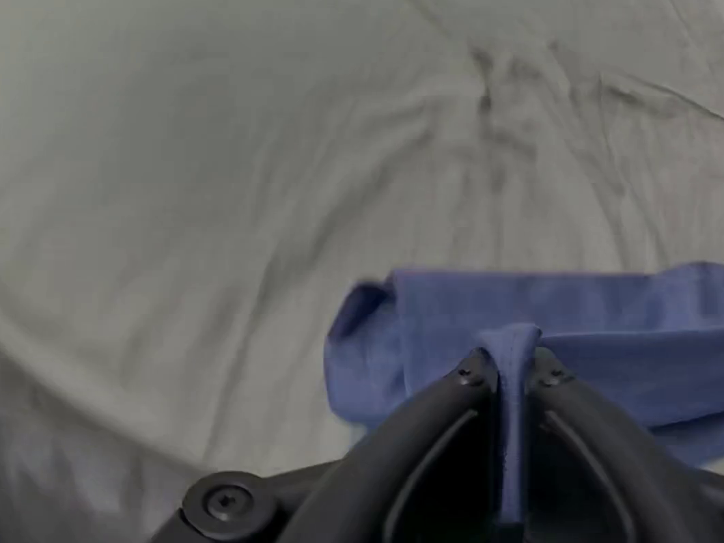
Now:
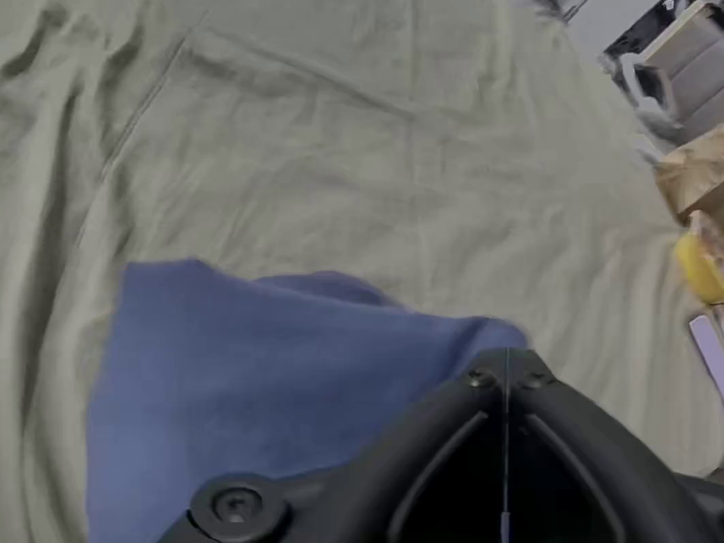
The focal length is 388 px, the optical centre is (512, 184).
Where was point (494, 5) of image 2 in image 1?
[716, 4]
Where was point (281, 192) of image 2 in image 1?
[708, 189]
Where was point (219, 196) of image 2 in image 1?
[683, 195]
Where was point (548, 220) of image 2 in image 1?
out of view
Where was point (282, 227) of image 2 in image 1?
[718, 212]
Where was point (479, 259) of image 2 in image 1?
out of view
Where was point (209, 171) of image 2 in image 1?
[670, 179]
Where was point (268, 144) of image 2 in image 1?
[686, 156]
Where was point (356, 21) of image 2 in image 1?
[667, 45]
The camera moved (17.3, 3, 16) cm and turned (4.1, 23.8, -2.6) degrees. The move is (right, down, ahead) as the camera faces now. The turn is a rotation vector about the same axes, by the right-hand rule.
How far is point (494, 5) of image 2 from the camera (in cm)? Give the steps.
In image 1: (716, 4)
Lens distortion: too large to triangulate
Depth by eye: about 75.0 cm
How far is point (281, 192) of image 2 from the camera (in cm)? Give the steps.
In image 1: (708, 189)
Lens distortion: too large to triangulate
Depth by eye: about 21.1 cm
